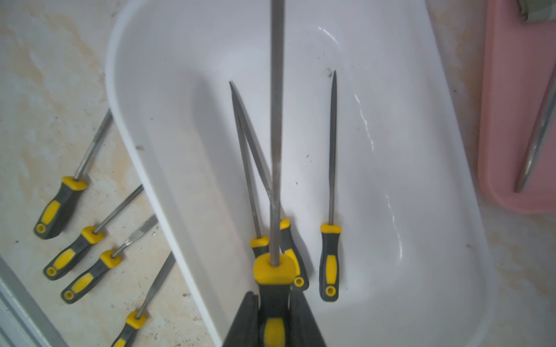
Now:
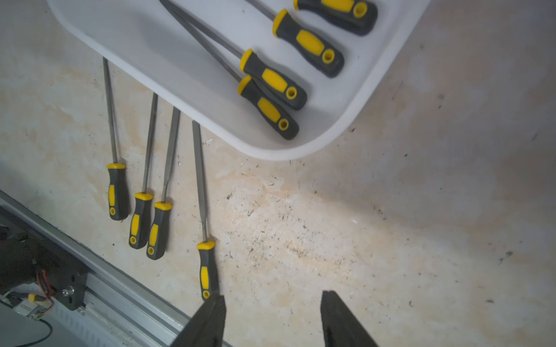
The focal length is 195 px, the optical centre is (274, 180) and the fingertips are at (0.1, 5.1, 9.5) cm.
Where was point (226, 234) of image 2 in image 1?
[162, 319]
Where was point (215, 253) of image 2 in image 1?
[140, 329]
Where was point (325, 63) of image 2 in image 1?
[326, 293]
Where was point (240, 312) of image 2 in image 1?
out of view
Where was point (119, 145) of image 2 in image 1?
[92, 162]
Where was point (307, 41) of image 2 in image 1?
[330, 268]
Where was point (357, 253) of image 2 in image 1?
out of view
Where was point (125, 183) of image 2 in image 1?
[75, 203]
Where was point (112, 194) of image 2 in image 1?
[52, 211]
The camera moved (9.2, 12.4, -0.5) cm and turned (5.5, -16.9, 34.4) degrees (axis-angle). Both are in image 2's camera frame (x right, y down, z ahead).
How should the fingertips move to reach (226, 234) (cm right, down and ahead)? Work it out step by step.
Same point in image 1: (162, 319)
Lens distortion: small
Without the rotation = (162, 319) rotated by (-5.5, 16.9, -34.4) degrees = (322, 364)
Parallax in y = 364 - 234 = 130 px
Pixels from centre = 364 - 180 = 184 px
Depth = (focal length * move down - pixels from centre * move ahead) / parallax = (195 * 12.4 - 184 * (-0.5)) / 130 = (2418 - (-92)) / 130 = 2510 / 130 = 19.3 cm
Right of the camera ~ -4.8 cm
Down from the camera ~ 5.0 cm
Offset = (right, down, depth) - fingertips = (-4.8, 5.0, 19.3) - (0.1, 5.1, 9.5) = (-4.9, -0.1, 9.8) cm
Between the fingers? no
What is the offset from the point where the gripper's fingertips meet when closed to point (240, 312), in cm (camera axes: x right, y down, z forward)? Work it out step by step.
Same point in image 1: out of view, so can't triangulate
Depth by eye ~ 21.0 cm
Right of the camera ~ -3.6 cm
Down from the camera ~ 13.3 cm
Offset = (right, down, depth) - fingertips = (-3.6, 13.3, 21.0) - (0.1, 5.1, 9.5) = (-3.7, 8.2, 11.5) cm
Between the fingers? no
